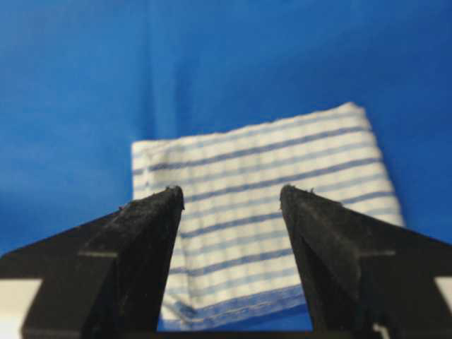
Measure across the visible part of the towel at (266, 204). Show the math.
Physical size ≈ 14.2 cm
Opposite edges: (249, 126), (290, 306)
Size in pixels = √((290 - 249)² + (306 - 126)²) = 185 px
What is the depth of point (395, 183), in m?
0.34
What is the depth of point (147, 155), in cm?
36.4
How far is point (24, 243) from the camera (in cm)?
35.0
